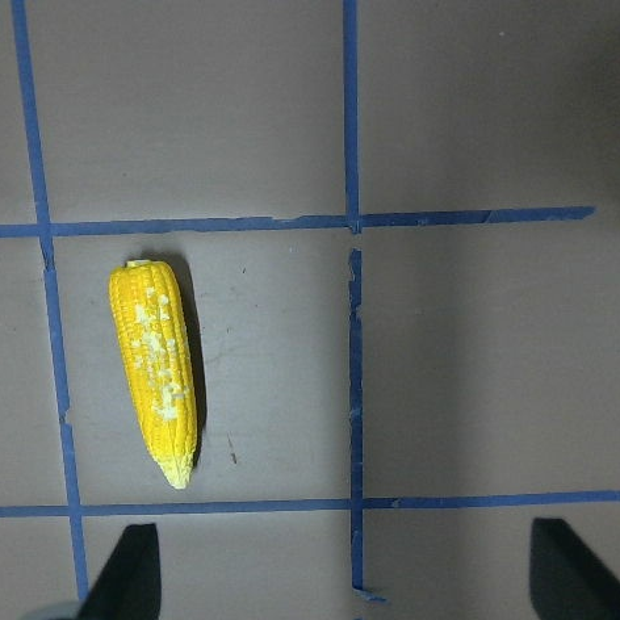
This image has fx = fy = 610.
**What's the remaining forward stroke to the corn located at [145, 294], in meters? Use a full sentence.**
The gripper's remaining advance to be level with the corn located at [145, 294] is 0.29 m.

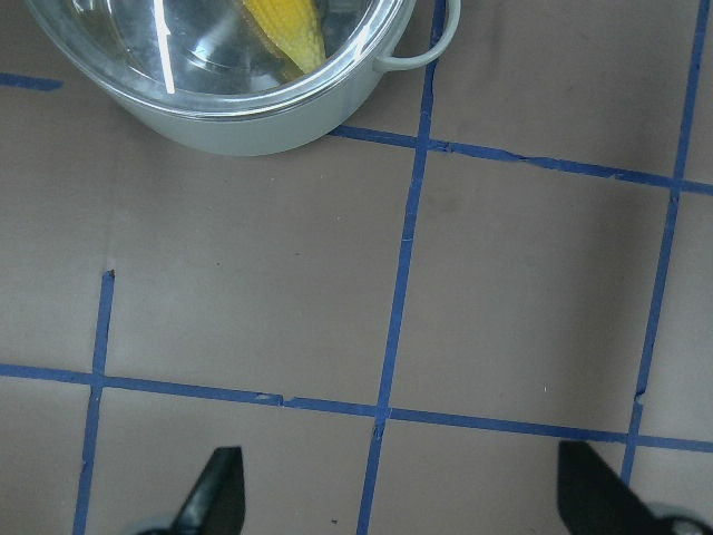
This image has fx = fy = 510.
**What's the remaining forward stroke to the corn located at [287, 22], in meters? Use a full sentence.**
The gripper's remaining advance to be level with the corn located at [287, 22] is 0.21 m.

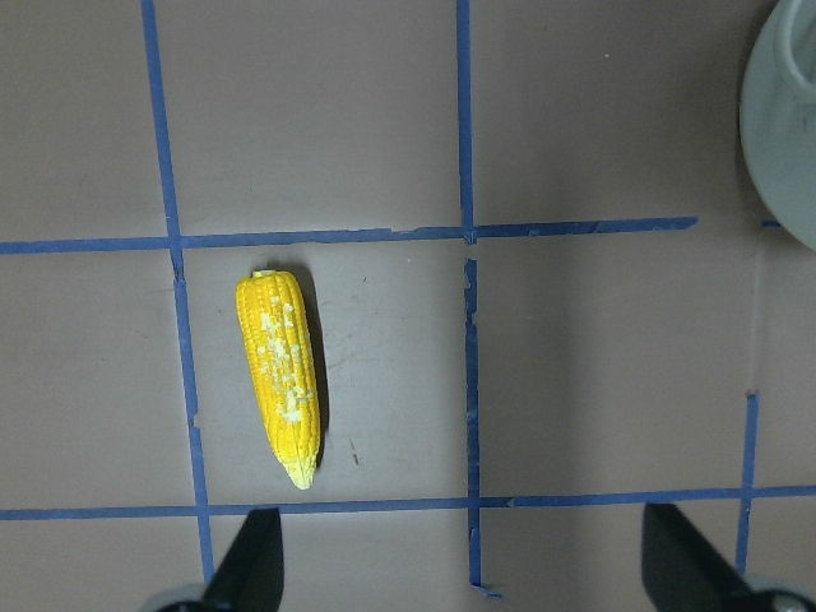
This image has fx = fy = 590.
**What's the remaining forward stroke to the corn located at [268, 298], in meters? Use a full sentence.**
The gripper's remaining advance to be level with the corn located at [268, 298] is 0.30 m.

